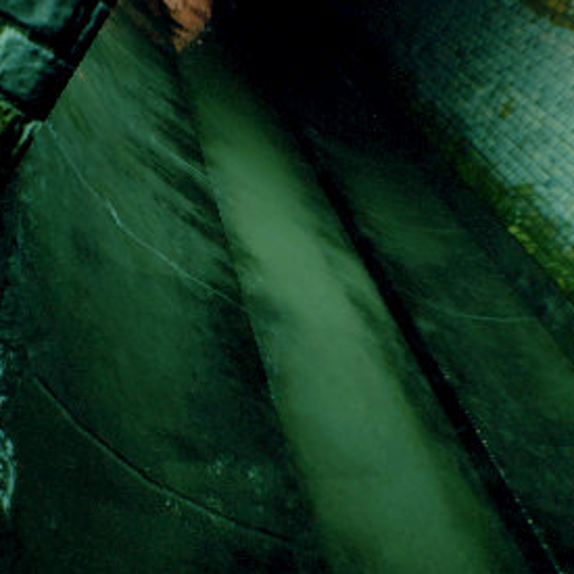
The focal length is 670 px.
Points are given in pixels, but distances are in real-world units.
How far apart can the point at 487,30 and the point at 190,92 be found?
3.81m

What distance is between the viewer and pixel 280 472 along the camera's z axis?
2373mm

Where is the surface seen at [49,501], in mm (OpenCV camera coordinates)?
(-490, 440, 1299)

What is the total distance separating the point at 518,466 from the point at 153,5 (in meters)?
5.43

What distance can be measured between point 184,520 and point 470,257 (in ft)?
15.7

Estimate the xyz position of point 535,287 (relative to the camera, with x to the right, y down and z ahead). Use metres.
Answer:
(1.96, 0.01, 5.82)

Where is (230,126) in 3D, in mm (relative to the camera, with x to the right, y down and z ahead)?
(-525, -1384, 5775)

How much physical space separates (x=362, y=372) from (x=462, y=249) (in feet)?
9.09

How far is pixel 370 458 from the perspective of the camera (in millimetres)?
3172

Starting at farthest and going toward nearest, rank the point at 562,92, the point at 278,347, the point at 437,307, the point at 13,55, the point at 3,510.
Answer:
the point at 562,92 > the point at 437,307 > the point at 278,347 > the point at 3,510 > the point at 13,55

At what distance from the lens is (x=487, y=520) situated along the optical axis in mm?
3519

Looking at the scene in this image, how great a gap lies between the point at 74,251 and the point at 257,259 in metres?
1.98

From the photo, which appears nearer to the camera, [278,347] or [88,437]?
[88,437]

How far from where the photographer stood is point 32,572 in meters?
1.14

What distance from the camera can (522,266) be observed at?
19.7ft

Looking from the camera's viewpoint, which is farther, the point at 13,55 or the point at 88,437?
the point at 88,437

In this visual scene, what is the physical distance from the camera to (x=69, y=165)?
2441mm

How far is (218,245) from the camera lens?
344cm

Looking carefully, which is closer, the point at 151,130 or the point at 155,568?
the point at 155,568

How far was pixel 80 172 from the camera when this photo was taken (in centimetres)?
255

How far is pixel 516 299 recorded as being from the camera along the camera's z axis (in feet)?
18.8

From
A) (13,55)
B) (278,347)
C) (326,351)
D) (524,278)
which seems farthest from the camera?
(524,278)

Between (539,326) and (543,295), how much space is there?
36cm
